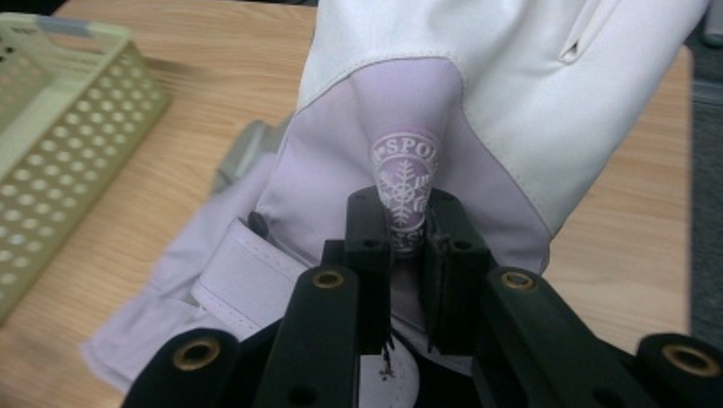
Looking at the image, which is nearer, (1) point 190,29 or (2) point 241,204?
(2) point 241,204

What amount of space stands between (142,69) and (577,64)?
407mm

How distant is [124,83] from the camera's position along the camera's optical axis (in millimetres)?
366

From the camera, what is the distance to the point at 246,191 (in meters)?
0.28

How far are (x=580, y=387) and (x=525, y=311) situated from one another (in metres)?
0.02

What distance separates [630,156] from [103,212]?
46.1cm

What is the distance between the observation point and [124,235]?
0.34 metres

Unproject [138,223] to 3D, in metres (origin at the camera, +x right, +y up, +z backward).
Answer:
(-0.204, -0.018, -0.349)

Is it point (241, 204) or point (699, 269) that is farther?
point (699, 269)

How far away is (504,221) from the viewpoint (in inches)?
4.19

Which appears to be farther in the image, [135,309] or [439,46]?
[135,309]

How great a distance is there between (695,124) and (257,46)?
108.9 centimetres

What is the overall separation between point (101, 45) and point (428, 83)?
44.1cm

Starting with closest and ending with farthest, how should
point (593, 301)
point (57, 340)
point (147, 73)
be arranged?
point (593, 301) < point (57, 340) < point (147, 73)

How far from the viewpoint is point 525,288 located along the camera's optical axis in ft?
0.22

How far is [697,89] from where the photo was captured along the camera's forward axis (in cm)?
100.6

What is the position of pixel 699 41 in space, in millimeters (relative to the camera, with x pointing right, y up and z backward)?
(954, 460, -1079)

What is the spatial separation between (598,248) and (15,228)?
44.8 centimetres

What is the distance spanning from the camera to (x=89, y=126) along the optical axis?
34.3cm

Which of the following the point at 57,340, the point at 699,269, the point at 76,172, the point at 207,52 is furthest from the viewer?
the point at 699,269

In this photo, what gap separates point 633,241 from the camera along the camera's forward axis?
266mm

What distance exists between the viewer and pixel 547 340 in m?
0.06

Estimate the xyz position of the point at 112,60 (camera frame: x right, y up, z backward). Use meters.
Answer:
(-0.226, 0.130, -0.345)
